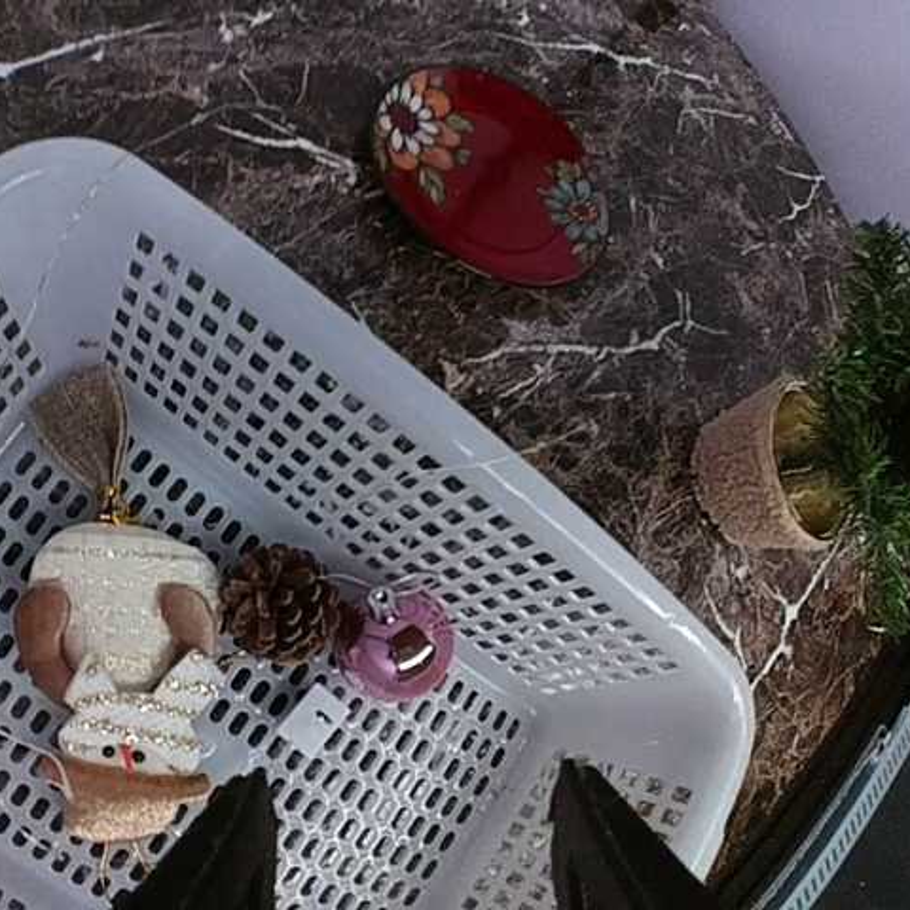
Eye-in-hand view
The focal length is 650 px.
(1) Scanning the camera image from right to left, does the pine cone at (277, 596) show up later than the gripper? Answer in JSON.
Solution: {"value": "yes"}
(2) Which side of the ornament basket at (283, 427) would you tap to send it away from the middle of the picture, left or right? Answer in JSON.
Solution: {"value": "right"}
